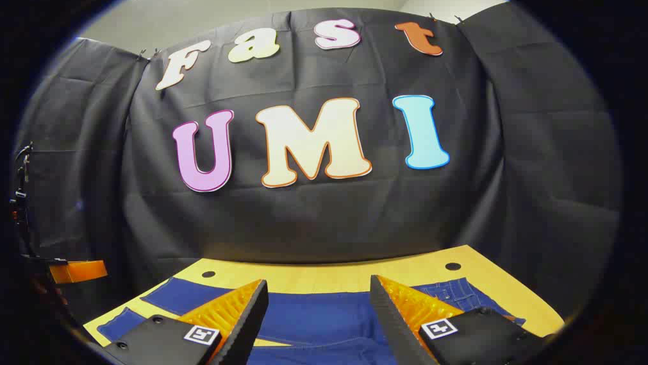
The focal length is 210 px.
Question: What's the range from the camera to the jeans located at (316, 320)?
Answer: 37.2 cm

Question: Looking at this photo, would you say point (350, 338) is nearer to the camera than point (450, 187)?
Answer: yes

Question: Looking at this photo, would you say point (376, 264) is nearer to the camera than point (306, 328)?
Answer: no

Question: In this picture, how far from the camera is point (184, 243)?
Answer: 70.8 cm

